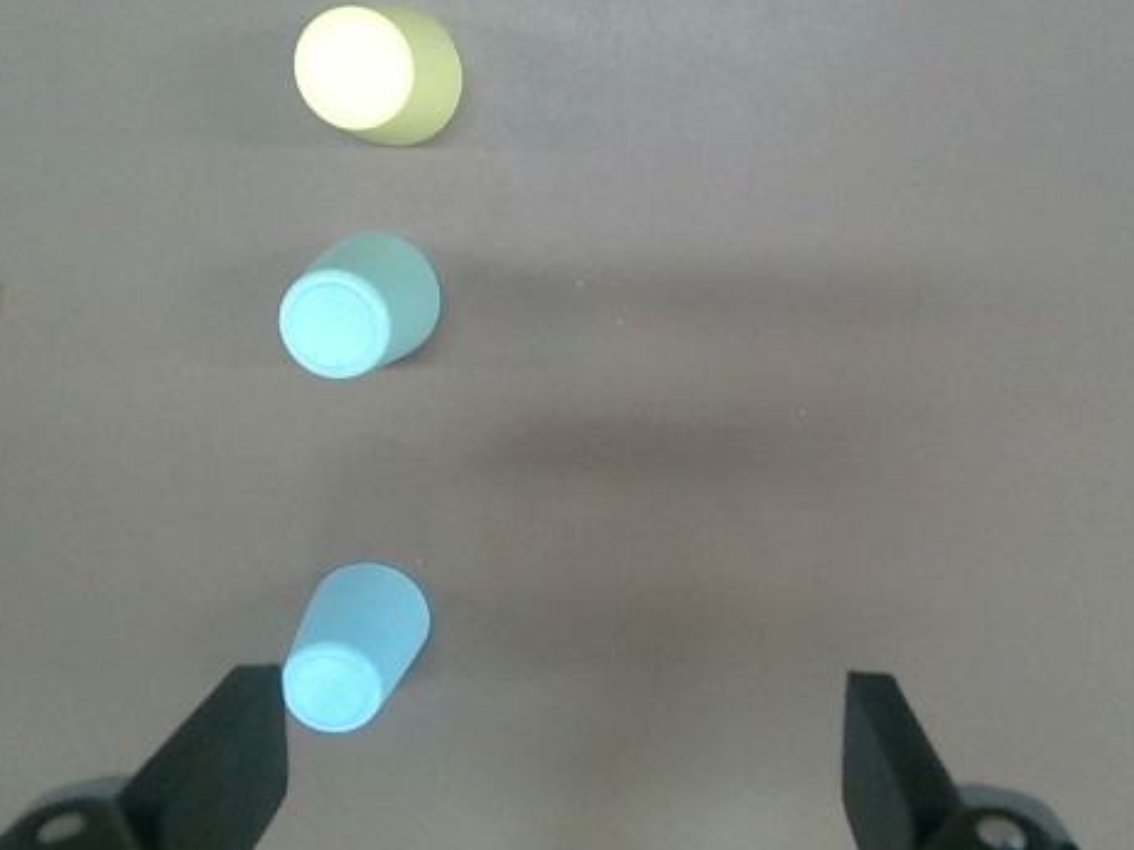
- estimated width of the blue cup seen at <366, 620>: 6.5 cm
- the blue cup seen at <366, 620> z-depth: 54.9 cm
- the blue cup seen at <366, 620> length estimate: 10.2 cm
